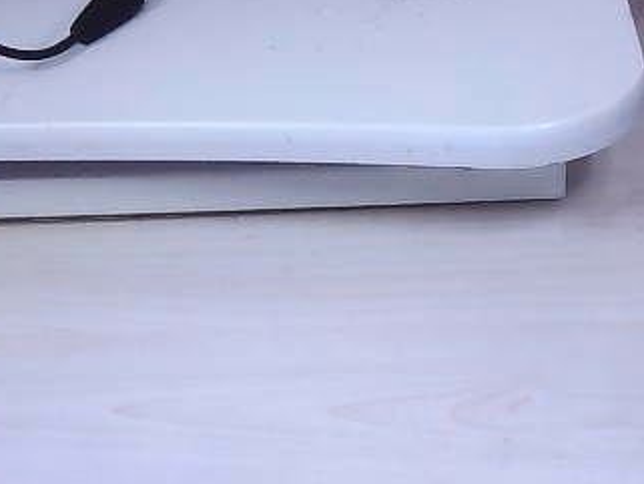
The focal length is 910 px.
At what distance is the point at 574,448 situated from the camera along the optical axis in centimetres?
27.2

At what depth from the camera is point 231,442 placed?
294mm

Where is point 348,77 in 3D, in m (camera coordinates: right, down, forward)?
(0.010, -0.064, 0.359)

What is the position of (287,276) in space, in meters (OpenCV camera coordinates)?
(-0.013, 0.013, 0.358)

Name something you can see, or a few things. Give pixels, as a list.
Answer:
- thin dark data cable (19, 55)

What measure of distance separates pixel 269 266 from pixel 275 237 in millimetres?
18

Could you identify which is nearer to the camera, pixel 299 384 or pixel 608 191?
pixel 299 384

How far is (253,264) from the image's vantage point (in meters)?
0.37

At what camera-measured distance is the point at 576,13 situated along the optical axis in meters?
0.38

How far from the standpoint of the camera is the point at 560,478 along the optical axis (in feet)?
0.87

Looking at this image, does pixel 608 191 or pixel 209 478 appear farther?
pixel 608 191

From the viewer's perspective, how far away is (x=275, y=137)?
33.8 cm

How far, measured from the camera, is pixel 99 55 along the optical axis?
40.7cm

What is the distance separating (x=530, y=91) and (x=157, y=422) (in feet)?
0.58

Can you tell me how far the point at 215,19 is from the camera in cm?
42.3

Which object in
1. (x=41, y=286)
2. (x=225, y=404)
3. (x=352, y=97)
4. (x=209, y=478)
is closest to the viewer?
(x=209, y=478)

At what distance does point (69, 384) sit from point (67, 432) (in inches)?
0.89

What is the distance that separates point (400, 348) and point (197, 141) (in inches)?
4.30
